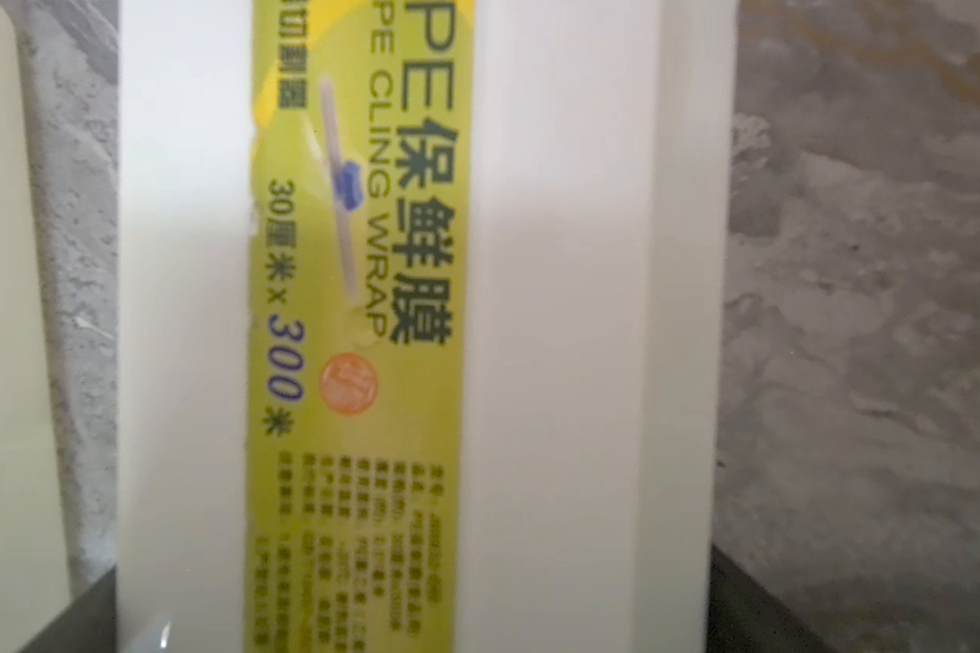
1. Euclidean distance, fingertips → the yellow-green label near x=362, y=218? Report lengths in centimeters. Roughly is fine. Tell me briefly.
The distance from the fingertips to the yellow-green label near x=362, y=218 is 6 centimeters.
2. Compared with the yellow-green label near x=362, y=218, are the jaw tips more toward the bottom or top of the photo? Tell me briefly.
The jaw tips are closer to the bottom edge than the yellow-green label near x=362, y=218.
